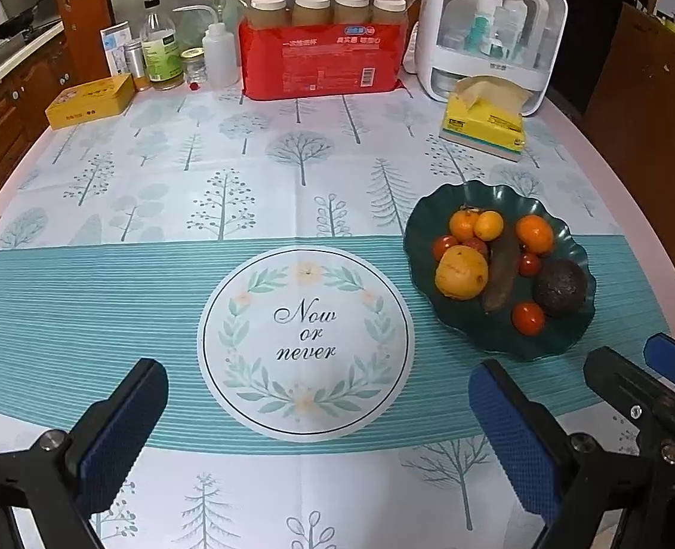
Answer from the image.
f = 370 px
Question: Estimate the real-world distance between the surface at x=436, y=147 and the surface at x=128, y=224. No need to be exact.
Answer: Roughly 18 in.

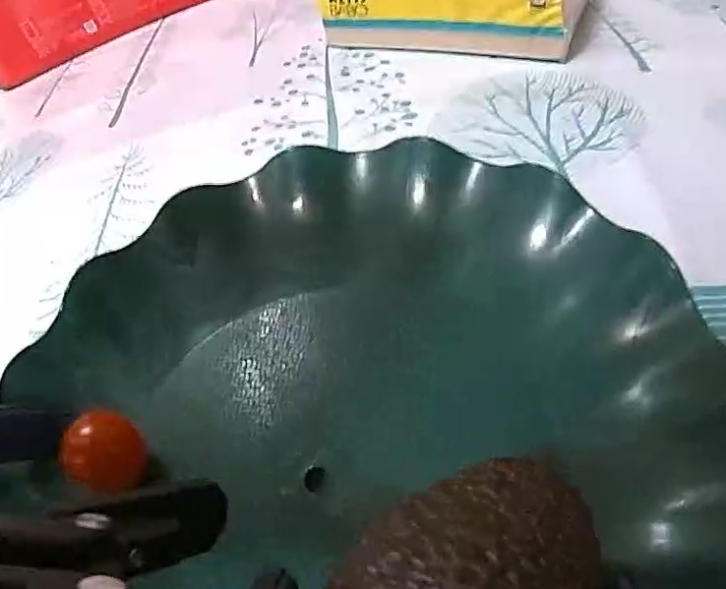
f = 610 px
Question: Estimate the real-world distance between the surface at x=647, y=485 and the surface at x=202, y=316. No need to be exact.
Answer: Roughly 6 in.

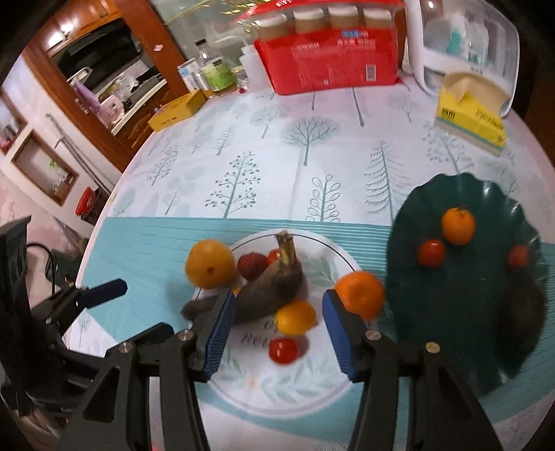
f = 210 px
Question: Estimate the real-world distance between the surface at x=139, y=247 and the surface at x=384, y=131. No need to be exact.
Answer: Roughly 17 in.

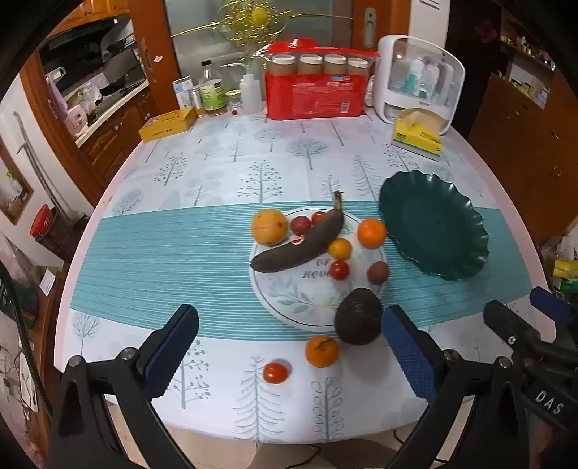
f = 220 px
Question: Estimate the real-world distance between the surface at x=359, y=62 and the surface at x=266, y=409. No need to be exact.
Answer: Roughly 29 in.

